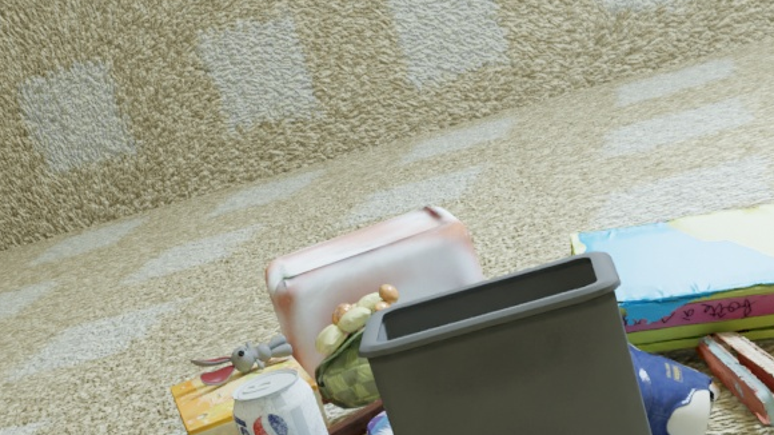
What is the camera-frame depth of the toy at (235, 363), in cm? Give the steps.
Opposite edges: (200, 376), (292, 347)
True size across the view ≈ 10.8 cm
Size in the image = √((292 − 200)² + (376 − 347)²) = 96 px
Focal length ≈ 1220 px
Distance from the camera = focal length × true size ÷ size in the image = 1220 × 10.8 ÷ 96 = 137.2 cm
